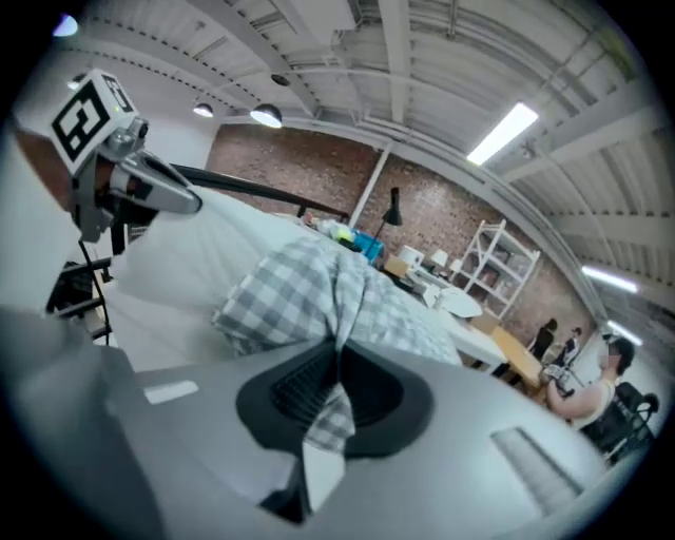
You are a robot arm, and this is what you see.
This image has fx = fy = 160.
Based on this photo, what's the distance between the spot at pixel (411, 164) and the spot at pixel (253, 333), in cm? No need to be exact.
around 331 centimetres
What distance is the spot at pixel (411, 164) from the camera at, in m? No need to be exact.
around 2.47 metres
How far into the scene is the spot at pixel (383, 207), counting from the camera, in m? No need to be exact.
around 2.78 metres
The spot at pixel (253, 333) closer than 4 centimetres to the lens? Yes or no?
no
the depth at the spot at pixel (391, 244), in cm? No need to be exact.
around 284 centimetres
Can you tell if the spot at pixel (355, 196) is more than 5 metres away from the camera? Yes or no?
no
